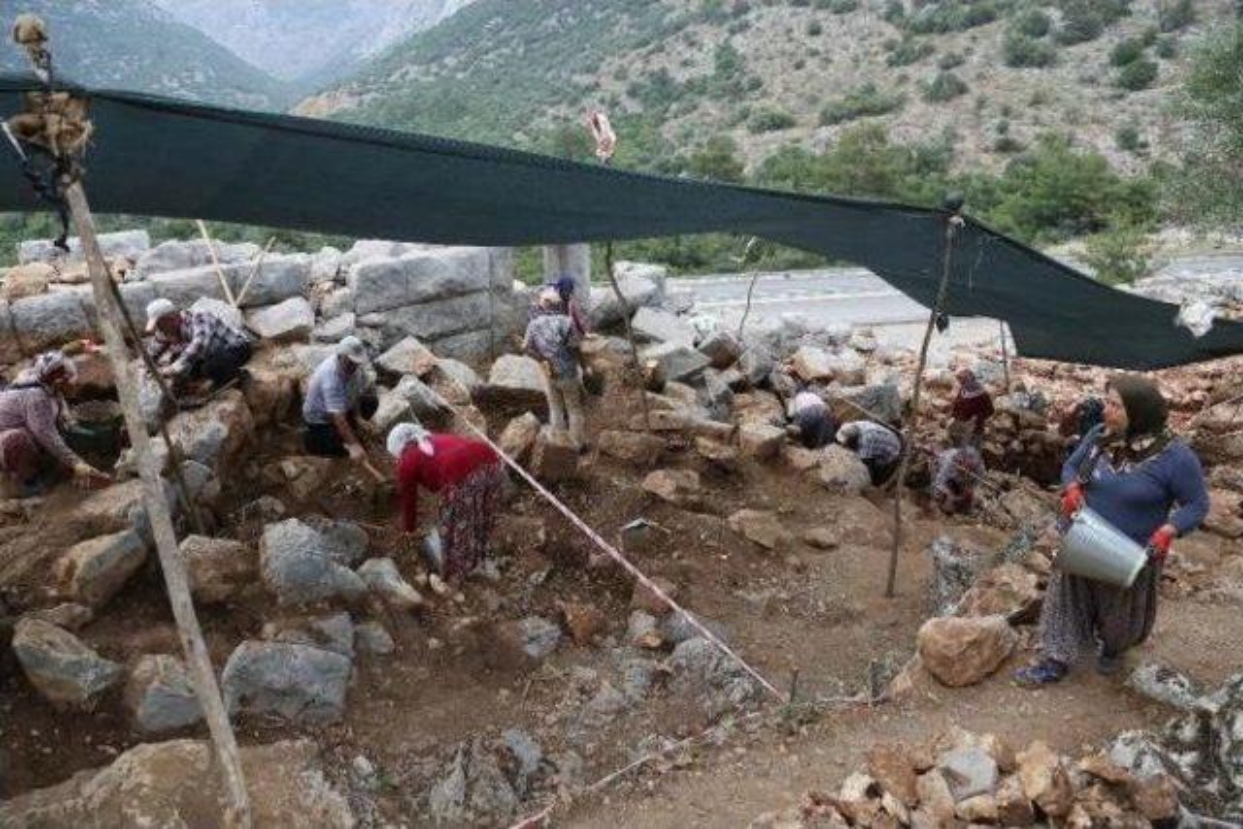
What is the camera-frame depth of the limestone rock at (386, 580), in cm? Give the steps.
Edges: (368, 559), (410, 609)
Actual size across the line of sight ≈ 32.9 cm
Size in pixels = √((410 − 368)² + (609 − 559)²) = 65 px
Focal length ≈ 960 px
Distance = focal length × actual size ÷ size in pixels = 960 × 32.9 ÷ 65 = 485.9 cm
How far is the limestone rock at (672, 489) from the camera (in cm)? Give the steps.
Edges: (641, 485), (702, 488)
Actual size across the line of sight ≈ 40.4 cm
Size in pixels = √((702 − 641)² + (488 − 485)²) = 61 px
Distance = focal length × actual size ÷ size in pixels = 960 × 40.4 ÷ 61 = 635.8 cm
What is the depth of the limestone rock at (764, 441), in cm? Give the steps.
Edges: (738, 438), (786, 438)
Actual size across the line of sight ≈ 35.4 cm
Size in pixels = 786 − 738 = 48 px
Distance = focal length × actual size ÷ size in pixels = 960 × 35.4 ÷ 48 = 708.0 cm
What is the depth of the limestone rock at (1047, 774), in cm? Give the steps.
Edges: (1032, 742), (1061, 816)
Actual size across the line of sight ≈ 24.8 cm
Size in pixels = √((1061 − 1032)² + (816 − 742)²) = 79 px
Distance = focal length × actual size ÷ size in pixels = 960 × 24.8 ÷ 79 = 301.4 cm
